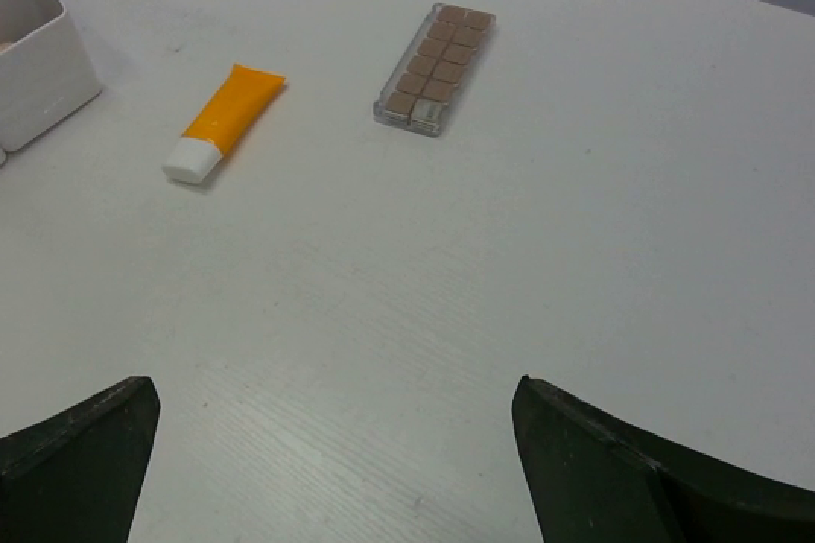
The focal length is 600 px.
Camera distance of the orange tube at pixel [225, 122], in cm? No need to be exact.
42cm
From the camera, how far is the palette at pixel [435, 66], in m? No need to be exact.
0.44m
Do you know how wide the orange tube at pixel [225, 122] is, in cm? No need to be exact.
4cm
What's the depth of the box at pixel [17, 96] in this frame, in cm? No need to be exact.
42cm
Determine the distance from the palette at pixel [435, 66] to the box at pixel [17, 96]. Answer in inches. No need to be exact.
12in
